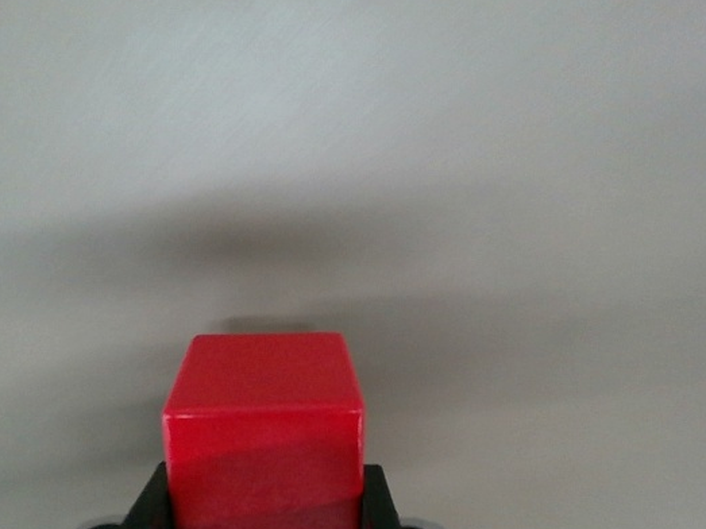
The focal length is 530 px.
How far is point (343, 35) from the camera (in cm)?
18.4
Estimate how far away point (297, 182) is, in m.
0.197
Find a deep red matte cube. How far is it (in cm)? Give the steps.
Position in the image: (263, 414)
Edge pixels: (167, 451), (362, 447)
Size in pixels = √((362 − 167)² + (451 − 447)²) = 195 px
True size ≈ 4.9 cm
Depth = focal length × true size / size in pixels = 530 × 4.9 / 195 = 13.3 cm
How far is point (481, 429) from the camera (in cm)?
23.3
